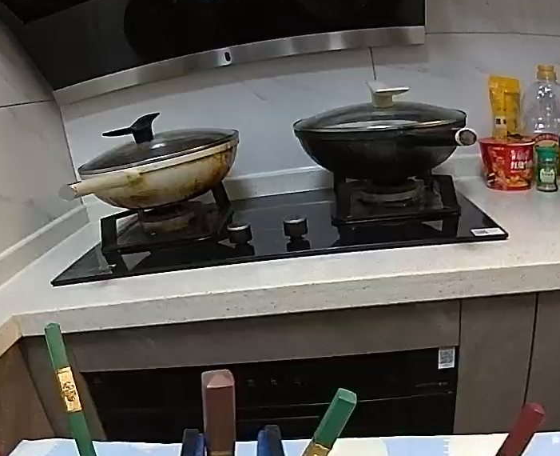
| viewer distance to the spot at x=438, y=334 (mm) | 663 |
| the spot at x=260, y=128 z-depth (mm) | 1176 |
| range to the spot at x=25, y=242 (mm) | 962 |
| distance camera to the spot at x=212, y=398 (mm) | 107 |
| the spot at x=522, y=48 z-depth (mm) | 1067 |
| farther target (the spot at x=98, y=137, the spot at x=359, y=215) | spot at x=98, y=137 |
